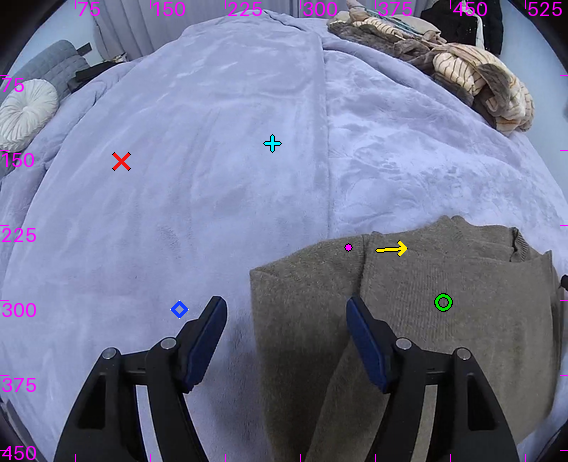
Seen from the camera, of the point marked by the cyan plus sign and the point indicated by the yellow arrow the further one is the point marked by the cyan plus sign.
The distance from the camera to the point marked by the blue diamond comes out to 15.6 cm.
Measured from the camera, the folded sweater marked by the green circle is 14.1 cm away.
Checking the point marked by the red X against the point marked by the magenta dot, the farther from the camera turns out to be the point marked by the red X.
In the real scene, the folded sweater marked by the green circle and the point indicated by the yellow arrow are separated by 5.8 cm, point to point.
